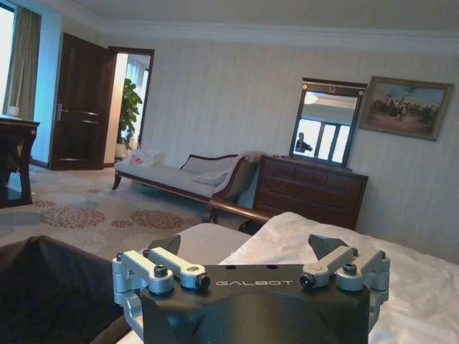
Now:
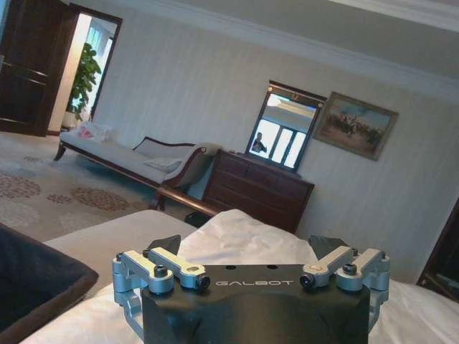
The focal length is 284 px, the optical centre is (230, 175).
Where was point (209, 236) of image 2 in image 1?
[265, 240]
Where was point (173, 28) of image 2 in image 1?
[201, 47]
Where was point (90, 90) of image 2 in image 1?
[134, 120]
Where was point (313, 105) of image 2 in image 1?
[354, 94]
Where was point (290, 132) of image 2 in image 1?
[333, 127]
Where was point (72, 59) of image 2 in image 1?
[116, 95]
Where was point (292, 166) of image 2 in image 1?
[340, 161]
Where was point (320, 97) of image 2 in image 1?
[360, 84]
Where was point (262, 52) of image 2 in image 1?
[291, 52]
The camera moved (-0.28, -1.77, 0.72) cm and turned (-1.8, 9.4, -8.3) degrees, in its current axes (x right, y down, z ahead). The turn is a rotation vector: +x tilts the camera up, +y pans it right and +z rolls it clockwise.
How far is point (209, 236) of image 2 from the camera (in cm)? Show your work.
Match in image 1: (265, 240)
Lens distortion: small
Without the rotation = (265, 240) rotated by (1.8, -9.4, 8.3) degrees = (209, 231)
Disparity in y = 231 − 236 = -5 px, too small to triangulate
Depth ≈ 140.0 cm
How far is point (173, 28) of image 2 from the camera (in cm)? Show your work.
Match in image 1: (201, 47)
Lens distortion: small
Without the rotation = (201, 47) rotated by (1.8, -9.4, 8.3) degrees = (173, 26)
Disparity in y = 26 − 28 = -2 px, too small to triangulate
Depth ≈ 497.4 cm
